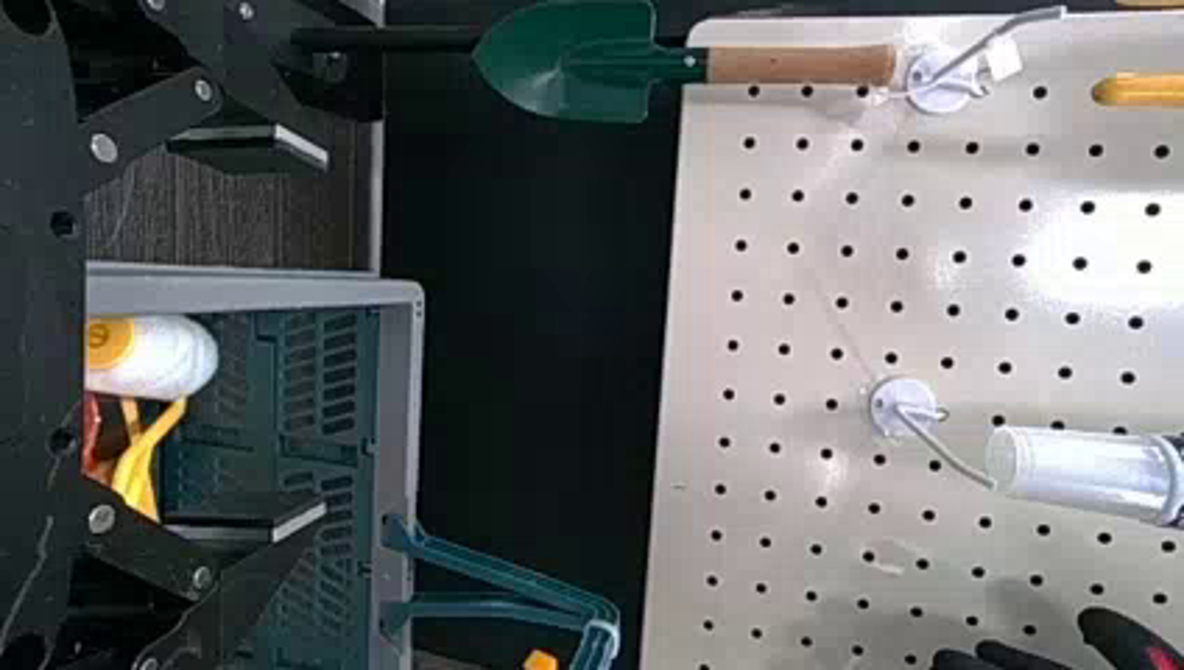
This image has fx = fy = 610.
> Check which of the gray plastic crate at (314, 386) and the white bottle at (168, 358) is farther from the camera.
The gray plastic crate
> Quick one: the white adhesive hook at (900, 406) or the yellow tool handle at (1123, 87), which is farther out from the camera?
The white adhesive hook
